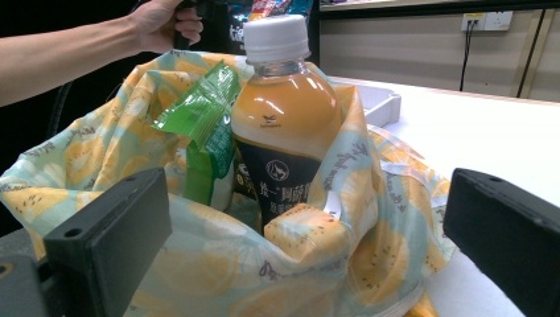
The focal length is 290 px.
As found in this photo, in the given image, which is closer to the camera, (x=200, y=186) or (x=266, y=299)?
(x=266, y=299)

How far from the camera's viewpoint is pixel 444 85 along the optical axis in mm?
1389

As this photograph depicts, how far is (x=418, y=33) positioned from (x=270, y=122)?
1.51m

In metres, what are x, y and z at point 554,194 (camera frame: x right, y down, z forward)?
(0.232, 0.031, 0.242)

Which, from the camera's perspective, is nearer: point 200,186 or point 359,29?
point 200,186

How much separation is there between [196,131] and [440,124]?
349mm

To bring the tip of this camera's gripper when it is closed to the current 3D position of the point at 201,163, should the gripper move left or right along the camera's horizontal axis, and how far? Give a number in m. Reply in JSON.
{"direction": "left", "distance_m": 0.045}

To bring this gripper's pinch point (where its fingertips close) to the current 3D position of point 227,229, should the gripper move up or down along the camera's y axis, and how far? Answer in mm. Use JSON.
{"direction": "down", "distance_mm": 21}

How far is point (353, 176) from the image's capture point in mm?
127

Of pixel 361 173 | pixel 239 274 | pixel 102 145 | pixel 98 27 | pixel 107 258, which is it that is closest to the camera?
pixel 107 258

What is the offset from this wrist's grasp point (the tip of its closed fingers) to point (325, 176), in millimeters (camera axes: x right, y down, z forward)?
(12, 2, 20)

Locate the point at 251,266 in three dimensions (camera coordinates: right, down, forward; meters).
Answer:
(-0.010, 0.040, 0.106)

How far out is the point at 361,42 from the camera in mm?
1583

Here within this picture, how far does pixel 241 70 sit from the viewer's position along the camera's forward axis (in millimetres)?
214

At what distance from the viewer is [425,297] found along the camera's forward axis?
0.510ft

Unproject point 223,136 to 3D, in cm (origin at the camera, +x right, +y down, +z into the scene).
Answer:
(-2.9, -1.1, 15.0)

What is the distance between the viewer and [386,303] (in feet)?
0.44

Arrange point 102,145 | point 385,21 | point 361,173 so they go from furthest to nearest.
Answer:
1. point 385,21
2. point 102,145
3. point 361,173

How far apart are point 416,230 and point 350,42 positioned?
1671 mm

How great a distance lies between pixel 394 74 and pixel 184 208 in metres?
1.64

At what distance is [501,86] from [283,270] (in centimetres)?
155.3

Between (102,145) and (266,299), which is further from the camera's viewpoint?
(102,145)

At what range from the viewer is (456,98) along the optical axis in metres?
0.44

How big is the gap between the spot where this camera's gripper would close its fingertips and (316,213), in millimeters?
19

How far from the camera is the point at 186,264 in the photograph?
0.11m

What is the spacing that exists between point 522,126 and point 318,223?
0.37 metres

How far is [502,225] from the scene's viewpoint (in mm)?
71
